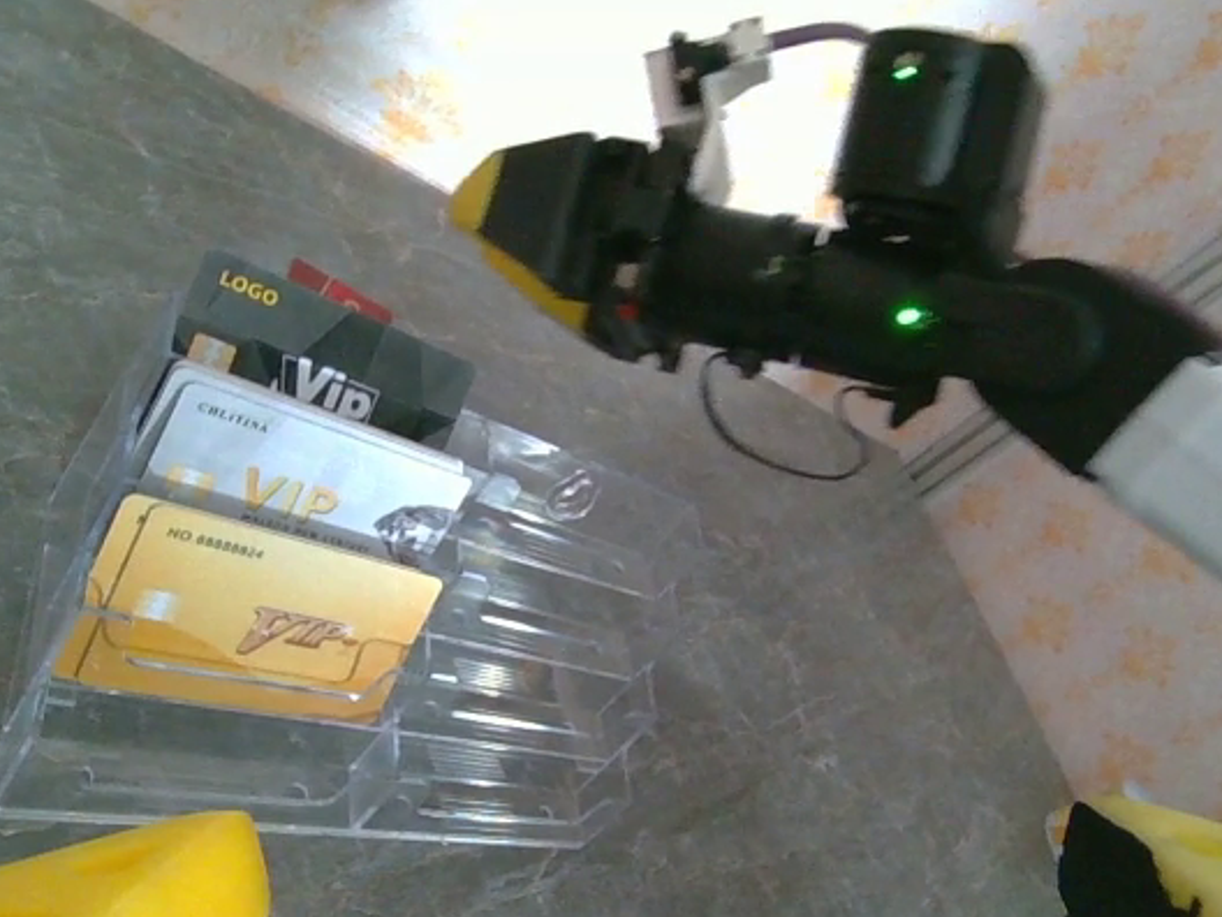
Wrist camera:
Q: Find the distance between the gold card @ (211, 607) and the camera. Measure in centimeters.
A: Approx. 24.4 cm.
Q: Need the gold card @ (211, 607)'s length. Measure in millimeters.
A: Approx. 90 mm.
